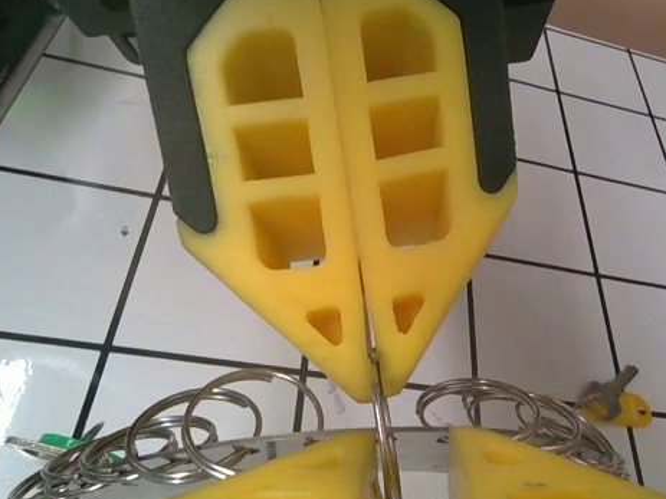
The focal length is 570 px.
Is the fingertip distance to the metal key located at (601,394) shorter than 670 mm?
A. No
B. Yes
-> B.
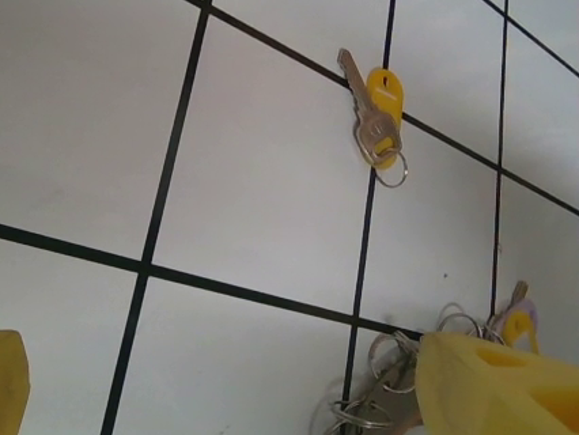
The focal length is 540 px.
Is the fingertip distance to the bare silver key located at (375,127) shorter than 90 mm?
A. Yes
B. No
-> B.
